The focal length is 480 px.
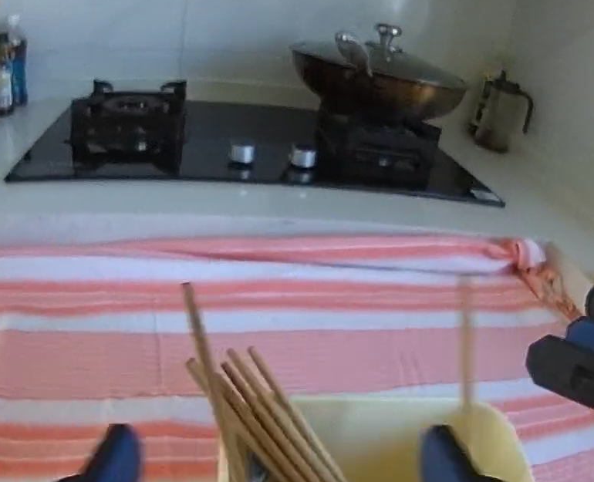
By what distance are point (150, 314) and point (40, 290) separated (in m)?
0.127

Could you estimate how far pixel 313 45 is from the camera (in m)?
0.793

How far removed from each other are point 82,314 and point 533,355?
0.406 m

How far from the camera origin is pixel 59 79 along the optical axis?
92.9 cm

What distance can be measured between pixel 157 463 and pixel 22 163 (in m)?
0.496

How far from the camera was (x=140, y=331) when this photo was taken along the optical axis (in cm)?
42.5

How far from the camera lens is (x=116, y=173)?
0.605m

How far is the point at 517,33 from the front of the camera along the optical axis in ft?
3.365

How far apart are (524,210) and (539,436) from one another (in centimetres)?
45.9

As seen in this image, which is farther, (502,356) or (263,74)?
(263,74)

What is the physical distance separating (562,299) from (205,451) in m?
0.530

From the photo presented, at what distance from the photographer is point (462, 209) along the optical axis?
26.95 inches

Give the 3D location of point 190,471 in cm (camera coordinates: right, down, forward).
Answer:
(-7.6, 16.4, 30.6)

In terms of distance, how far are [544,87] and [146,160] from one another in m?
0.866

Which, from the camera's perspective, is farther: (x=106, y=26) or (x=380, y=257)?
(x=106, y=26)

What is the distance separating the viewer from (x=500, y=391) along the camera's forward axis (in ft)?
1.408

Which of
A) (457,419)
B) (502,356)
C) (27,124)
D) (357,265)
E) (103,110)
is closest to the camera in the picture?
(457,419)

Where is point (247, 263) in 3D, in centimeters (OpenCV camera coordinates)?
(-5.5, 2.4, 52.6)

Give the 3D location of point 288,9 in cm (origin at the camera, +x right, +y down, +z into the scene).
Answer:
(-1.5, -51.4, 96.6)

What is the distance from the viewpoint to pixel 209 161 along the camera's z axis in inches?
26.68

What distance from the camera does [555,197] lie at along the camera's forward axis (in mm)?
851

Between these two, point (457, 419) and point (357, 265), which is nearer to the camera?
point (457, 419)

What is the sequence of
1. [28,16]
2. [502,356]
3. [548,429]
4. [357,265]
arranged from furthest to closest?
[28,16]
[357,265]
[502,356]
[548,429]
